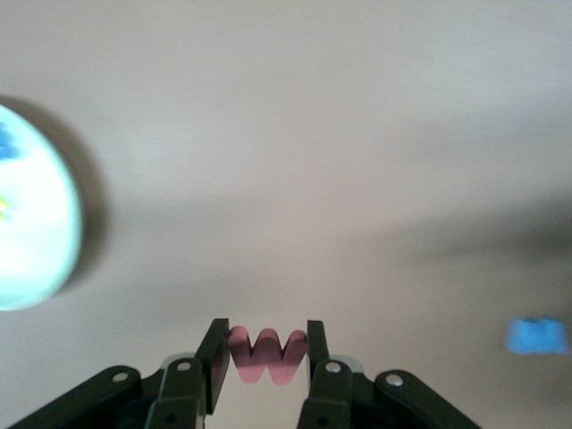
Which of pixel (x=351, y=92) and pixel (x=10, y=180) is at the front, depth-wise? When pixel (x=351, y=92) and pixel (x=10, y=180) are compared by distance to the camera, the closer is pixel (x=351, y=92).
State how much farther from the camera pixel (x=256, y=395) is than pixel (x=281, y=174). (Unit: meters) Compared with pixel (x=281, y=174), pixel (x=256, y=395) is farther from the lens by 0.051 metres.
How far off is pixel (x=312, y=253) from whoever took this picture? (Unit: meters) The image puts pixel (x=312, y=253) at a depth of 0.312 metres.
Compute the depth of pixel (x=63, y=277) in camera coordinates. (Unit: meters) From the lens, pixel (x=63, y=277) is about 0.322 metres away.
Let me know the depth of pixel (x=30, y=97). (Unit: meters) The distance from the camera to pixel (x=30, y=97) comes out to 0.310 metres.
